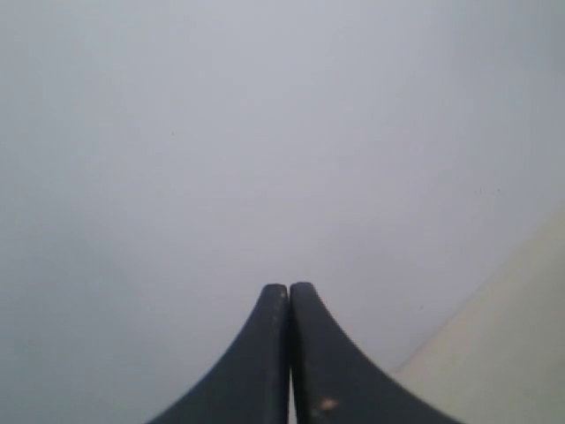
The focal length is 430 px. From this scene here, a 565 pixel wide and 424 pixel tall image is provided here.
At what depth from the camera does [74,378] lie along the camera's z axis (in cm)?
48.1

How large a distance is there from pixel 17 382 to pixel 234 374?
0.512m

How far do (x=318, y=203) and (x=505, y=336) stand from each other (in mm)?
273

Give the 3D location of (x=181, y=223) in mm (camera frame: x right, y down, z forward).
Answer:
(-112, 31, 491)

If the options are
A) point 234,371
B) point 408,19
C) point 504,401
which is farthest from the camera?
point 408,19

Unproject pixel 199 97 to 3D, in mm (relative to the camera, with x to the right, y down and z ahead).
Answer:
(-91, -109, 487)

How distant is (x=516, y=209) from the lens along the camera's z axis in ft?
1.853

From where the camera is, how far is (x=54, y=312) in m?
0.474

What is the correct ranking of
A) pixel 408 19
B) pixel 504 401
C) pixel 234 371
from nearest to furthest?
pixel 234 371
pixel 504 401
pixel 408 19

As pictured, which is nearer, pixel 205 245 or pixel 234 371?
pixel 234 371

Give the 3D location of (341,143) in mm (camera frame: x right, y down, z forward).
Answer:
(72, -62, 520)

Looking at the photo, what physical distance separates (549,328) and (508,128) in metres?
0.243

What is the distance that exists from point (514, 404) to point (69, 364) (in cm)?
46.7

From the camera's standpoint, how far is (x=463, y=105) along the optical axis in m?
0.544

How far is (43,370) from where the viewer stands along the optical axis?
0.475m

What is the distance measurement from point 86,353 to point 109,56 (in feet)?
1.062

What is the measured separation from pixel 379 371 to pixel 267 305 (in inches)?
1.39

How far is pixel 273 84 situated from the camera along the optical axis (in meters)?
0.500

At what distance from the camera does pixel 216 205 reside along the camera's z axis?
497 mm

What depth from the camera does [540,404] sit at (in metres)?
0.410

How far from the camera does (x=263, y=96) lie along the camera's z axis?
0.498 metres

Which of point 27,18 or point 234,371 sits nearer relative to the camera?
point 234,371
